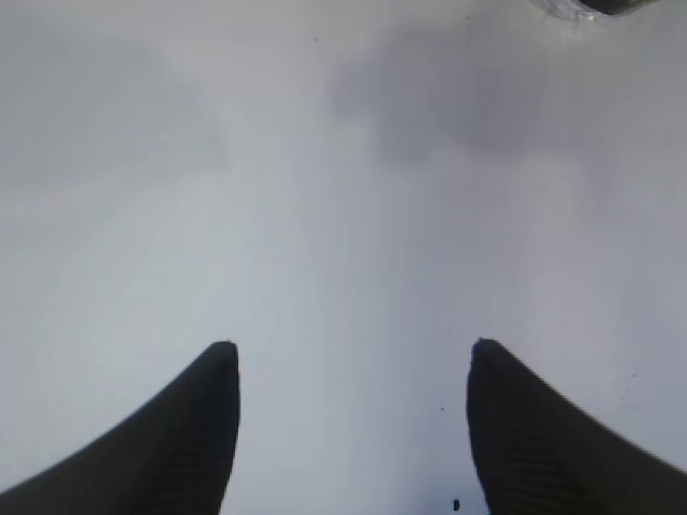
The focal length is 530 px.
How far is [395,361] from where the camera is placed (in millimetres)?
277

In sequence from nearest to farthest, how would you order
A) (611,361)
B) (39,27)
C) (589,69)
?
1. (39,27)
2. (589,69)
3. (611,361)

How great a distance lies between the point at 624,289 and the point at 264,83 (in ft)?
0.70

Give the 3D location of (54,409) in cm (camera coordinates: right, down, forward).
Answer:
(-14.5, 8.5, 26.8)

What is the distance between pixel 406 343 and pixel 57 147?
195mm

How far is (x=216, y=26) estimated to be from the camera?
0.807 ft

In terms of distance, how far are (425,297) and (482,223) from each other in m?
0.05

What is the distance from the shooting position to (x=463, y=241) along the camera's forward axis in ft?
0.89

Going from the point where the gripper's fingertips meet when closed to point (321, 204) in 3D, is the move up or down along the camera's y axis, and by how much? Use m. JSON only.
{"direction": "up", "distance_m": 0.049}

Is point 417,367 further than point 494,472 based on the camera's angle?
Yes

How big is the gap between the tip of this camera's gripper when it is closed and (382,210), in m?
0.15

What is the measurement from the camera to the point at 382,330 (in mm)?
274

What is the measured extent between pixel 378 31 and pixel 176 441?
0.717 feet

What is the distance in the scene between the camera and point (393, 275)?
27.0 cm

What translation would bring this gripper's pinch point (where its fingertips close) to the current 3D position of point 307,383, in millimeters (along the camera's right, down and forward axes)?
(-21, 43, 155)

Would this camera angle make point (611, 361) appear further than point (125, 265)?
Yes

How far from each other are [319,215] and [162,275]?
0.271ft

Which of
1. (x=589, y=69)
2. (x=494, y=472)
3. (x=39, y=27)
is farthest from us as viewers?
(x=589, y=69)

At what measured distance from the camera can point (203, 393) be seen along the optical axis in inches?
3.70

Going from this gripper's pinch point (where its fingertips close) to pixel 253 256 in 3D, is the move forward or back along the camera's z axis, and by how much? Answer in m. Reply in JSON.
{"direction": "forward", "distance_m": 0.143}

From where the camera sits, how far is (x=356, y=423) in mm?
280

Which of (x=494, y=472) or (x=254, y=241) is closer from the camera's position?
(x=494, y=472)

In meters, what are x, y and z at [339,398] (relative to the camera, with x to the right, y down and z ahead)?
(-0.002, 0.083, 0.278)

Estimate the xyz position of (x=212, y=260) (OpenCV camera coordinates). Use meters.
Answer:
(-0.065, 0.010, 0.262)

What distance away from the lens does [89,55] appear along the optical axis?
0.24m

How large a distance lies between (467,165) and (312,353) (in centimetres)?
12.4

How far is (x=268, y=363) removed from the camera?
27.2 cm
